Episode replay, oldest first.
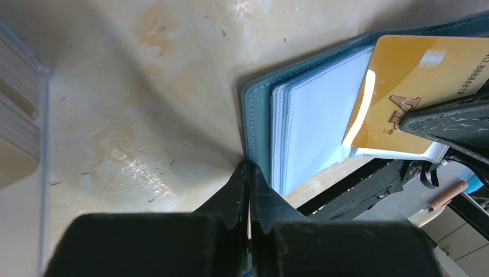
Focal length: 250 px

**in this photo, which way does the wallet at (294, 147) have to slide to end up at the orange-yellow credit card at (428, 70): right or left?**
right

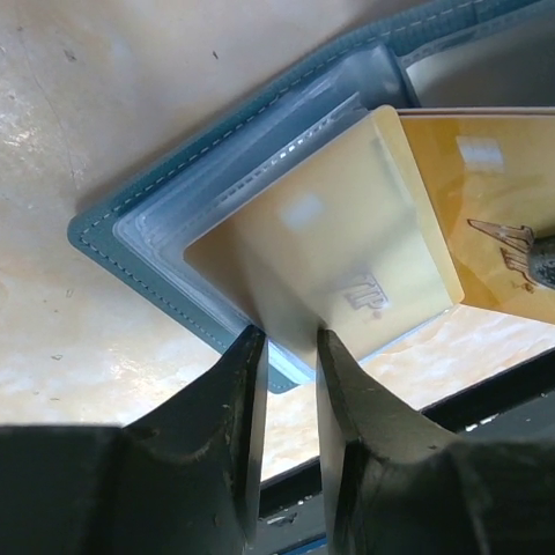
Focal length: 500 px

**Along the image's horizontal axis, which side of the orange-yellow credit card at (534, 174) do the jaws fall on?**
left

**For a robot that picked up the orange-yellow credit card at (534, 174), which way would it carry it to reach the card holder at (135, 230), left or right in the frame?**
left

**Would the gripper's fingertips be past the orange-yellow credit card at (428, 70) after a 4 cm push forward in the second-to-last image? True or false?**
true

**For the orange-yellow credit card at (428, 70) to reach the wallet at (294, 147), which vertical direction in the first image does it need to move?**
down

